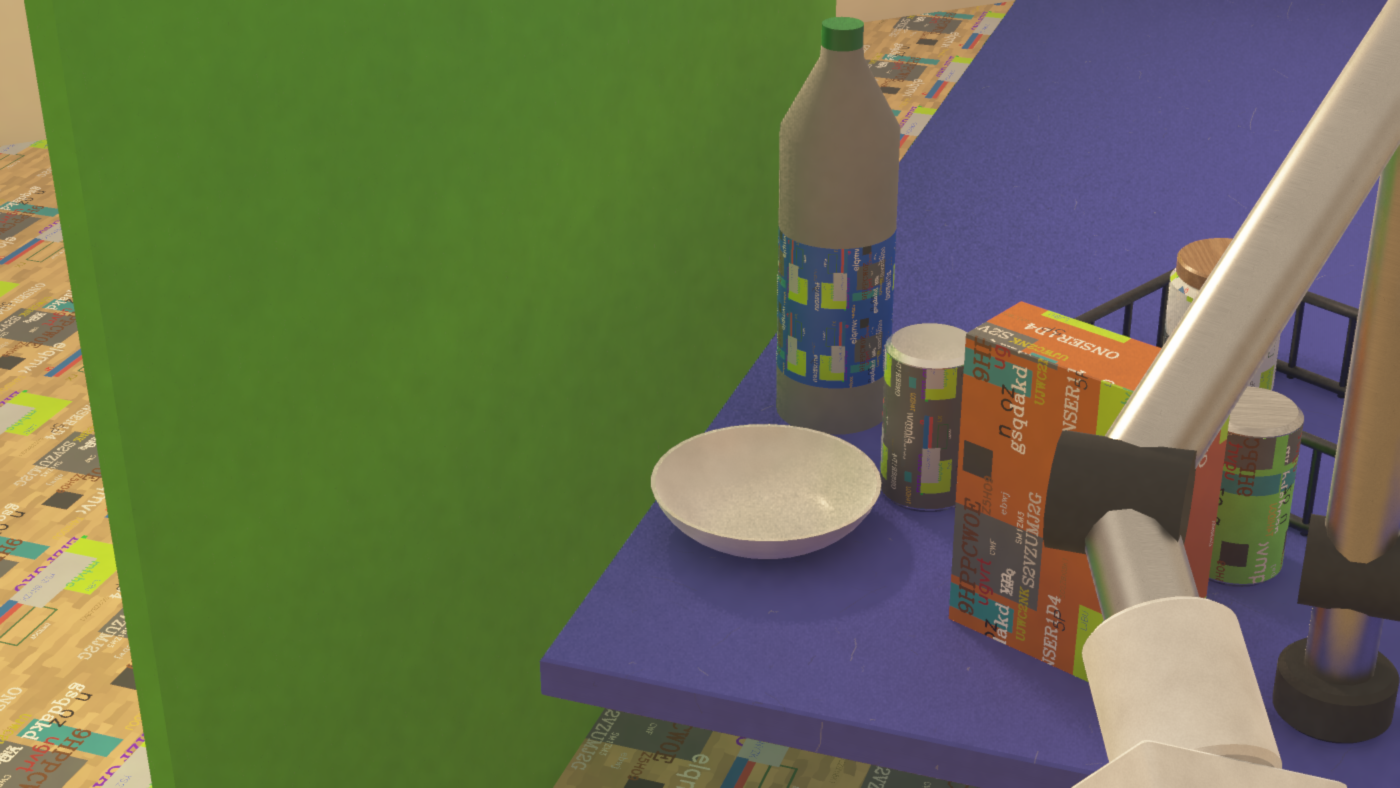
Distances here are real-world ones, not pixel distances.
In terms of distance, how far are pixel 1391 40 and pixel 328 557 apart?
3.147ft

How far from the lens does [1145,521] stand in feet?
2.977

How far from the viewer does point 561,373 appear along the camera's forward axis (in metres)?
2.091

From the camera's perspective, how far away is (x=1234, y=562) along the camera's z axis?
1392 mm

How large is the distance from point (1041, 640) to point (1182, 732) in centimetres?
49.0

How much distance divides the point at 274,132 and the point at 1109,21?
1.289m

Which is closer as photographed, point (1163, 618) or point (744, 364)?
point (1163, 618)

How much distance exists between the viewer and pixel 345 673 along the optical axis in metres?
1.729

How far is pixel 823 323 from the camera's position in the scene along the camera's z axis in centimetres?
155.0

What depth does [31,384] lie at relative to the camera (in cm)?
309.0

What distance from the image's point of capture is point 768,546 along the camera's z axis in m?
1.391

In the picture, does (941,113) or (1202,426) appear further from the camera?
(941,113)

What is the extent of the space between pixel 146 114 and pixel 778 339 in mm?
509

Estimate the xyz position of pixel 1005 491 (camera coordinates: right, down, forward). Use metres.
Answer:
(0.190, 0.061, 1.298)

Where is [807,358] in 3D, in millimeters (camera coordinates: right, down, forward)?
(81, -27, 1569)

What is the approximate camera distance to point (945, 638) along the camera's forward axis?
135.4cm

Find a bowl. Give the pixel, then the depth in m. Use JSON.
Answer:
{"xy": [765, 489], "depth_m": 1.512}
